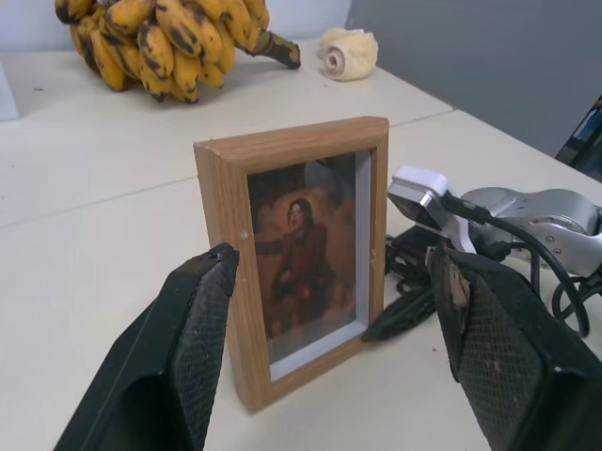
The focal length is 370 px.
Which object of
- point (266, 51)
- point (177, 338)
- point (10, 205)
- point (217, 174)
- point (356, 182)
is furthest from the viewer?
point (266, 51)

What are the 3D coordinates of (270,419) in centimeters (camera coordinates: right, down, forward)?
(-1.9, 11.5, 22.0)

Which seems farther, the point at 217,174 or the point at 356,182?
the point at 356,182

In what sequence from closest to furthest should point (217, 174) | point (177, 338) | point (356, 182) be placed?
1. point (177, 338)
2. point (217, 174)
3. point (356, 182)

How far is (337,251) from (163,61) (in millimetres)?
364

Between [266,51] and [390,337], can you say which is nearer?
[390,337]

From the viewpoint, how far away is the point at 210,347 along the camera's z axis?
0.254ft

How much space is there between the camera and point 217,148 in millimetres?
162

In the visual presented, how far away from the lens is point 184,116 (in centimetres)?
47.2

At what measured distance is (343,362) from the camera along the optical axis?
0.258 m

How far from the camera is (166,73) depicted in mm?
459

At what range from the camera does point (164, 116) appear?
46.5cm

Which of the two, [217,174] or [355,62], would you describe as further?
[355,62]

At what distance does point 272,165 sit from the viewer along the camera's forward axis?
170 mm

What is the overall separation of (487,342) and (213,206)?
12.9 cm

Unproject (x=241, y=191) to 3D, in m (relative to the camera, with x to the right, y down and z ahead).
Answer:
(-0.026, -0.016, 0.163)

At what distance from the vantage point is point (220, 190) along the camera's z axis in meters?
0.161

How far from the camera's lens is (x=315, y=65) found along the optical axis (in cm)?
72.3

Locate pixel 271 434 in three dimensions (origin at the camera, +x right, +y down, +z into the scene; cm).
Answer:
(-1.7, 12.1, 21.4)

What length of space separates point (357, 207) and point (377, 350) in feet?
0.371

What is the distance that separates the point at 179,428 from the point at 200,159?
5.01 inches

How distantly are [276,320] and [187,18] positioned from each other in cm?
40.4

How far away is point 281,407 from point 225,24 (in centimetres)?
48.5
